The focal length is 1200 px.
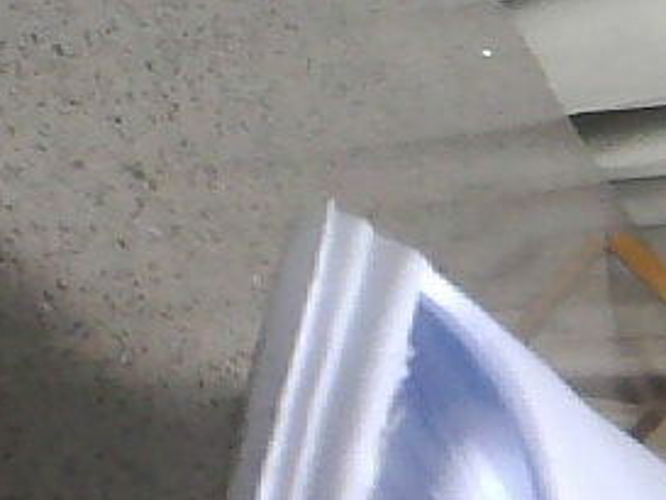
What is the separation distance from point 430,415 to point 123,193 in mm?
201

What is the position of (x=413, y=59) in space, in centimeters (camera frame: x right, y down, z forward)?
(3.8, -9.0, 57.4)

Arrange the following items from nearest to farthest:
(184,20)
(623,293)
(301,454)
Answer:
(301,454), (184,20), (623,293)

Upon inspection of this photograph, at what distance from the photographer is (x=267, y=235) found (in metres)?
0.42

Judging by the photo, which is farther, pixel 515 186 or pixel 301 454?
pixel 515 186

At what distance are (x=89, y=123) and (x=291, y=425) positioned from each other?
243mm

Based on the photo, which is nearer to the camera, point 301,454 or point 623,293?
point 301,454

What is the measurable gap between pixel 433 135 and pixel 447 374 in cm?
45.0

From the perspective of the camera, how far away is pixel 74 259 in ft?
1.03

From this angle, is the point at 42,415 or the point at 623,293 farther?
the point at 623,293

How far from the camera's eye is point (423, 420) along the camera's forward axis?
0.15 metres

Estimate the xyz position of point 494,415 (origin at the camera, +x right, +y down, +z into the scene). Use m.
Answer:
(0.020, 0.021, 0.153)

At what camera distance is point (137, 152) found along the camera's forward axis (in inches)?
13.72

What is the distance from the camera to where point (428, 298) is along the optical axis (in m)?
0.14

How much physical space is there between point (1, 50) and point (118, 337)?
0.09 meters

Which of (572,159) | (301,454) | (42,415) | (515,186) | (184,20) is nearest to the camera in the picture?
(301,454)

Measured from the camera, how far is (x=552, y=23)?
76.4 cm

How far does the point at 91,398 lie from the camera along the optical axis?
1.043ft

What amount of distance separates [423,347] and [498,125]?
56.1 cm

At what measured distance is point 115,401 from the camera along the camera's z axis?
0.33m

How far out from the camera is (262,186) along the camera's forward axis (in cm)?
42.2

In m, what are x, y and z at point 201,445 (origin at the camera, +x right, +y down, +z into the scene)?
(-0.041, 0.061, 0.370)

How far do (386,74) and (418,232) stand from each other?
0.249 feet
